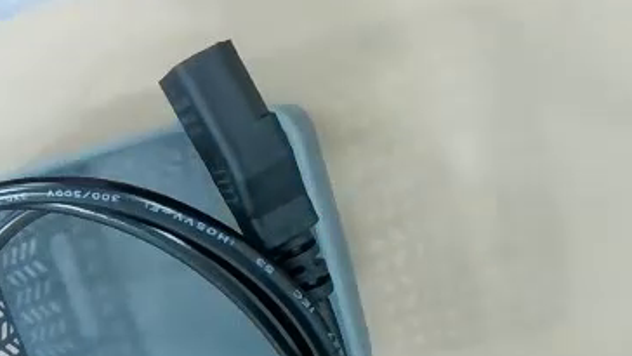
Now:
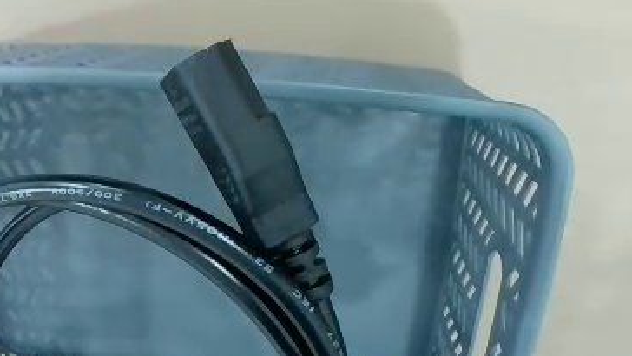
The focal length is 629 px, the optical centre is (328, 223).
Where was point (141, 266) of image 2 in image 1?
[131, 318]
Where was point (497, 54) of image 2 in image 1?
[316, 76]
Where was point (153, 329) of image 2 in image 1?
out of view
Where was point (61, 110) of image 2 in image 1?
[44, 221]
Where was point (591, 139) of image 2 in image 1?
[417, 110]
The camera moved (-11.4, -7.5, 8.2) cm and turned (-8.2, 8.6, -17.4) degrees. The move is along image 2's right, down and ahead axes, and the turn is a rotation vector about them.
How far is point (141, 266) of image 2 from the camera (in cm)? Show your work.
In image 1: (131, 318)
Lens distortion: too large to triangulate
Depth: about 35.4 cm
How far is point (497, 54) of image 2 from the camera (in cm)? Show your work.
In image 1: (316, 76)
Lens distortion: too large to triangulate
Depth: about 30.3 cm
